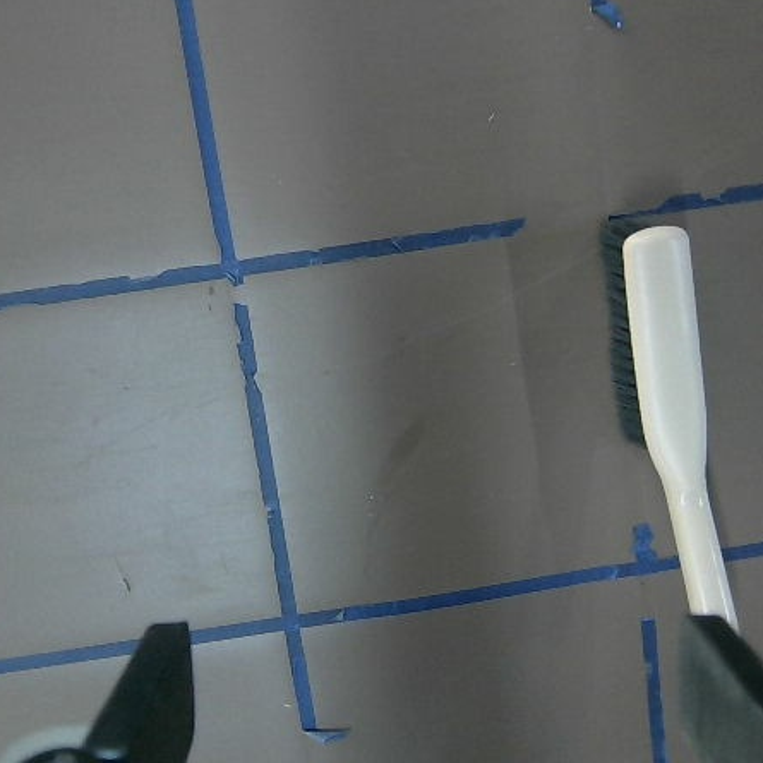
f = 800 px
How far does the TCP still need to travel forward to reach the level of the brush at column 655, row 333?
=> 305 millimeters
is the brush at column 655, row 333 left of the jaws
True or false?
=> False
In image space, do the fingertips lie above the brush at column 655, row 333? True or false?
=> False
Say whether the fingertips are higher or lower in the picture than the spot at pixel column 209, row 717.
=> Higher
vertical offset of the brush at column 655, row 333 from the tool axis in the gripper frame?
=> Up: 36 millimeters
